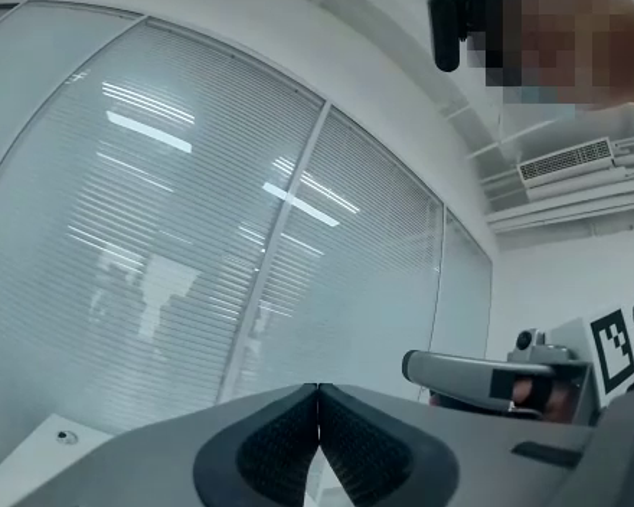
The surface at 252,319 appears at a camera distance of 65.9 cm.
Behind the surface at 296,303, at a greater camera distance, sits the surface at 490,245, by 111.7 cm.
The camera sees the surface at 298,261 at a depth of 80.5 cm.
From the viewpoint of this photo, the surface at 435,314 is 118.8 cm away.
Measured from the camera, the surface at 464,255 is 152.1 cm away.
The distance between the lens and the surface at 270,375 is 66.6 cm.
